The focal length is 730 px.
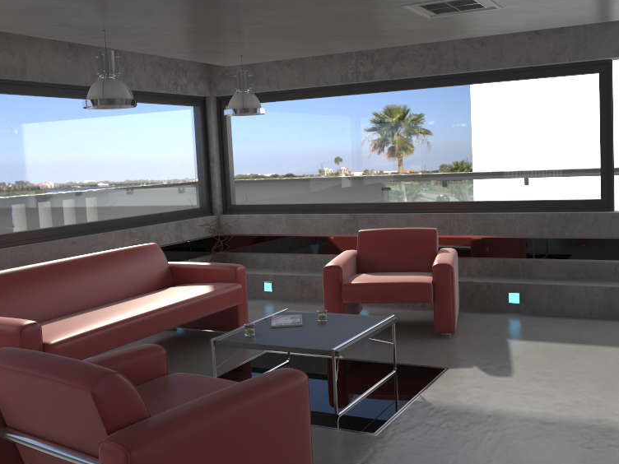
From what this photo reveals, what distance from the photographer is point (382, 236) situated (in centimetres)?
728

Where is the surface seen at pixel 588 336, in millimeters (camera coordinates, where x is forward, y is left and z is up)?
(6184, -2392, -898)

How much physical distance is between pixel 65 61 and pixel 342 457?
16.2 ft

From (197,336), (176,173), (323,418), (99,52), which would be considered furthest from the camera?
(176,173)

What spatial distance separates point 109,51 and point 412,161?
3.88 m

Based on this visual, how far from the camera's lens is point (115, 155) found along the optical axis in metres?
7.92

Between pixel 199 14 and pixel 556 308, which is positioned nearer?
pixel 199 14

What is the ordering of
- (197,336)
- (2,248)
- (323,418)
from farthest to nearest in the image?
(197,336) → (2,248) → (323,418)

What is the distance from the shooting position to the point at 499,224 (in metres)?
7.60

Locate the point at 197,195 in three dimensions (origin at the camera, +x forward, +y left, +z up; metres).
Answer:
(9.18, 1.39, 0.46)

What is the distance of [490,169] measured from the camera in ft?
25.5

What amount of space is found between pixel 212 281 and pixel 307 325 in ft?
6.05

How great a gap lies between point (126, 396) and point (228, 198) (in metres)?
6.66

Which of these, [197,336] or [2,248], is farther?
[197,336]

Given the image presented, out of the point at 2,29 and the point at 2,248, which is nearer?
the point at 2,29

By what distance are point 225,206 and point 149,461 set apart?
6845mm

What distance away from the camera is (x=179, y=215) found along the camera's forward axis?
878 cm

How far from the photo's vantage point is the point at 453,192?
7997mm

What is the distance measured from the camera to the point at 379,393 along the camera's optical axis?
503 cm

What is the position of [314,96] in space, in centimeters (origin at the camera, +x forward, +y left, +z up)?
(861, -6, 160)

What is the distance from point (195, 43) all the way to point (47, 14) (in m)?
1.57

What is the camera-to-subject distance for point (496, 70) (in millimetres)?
7541

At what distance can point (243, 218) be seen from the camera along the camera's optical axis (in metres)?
9.13
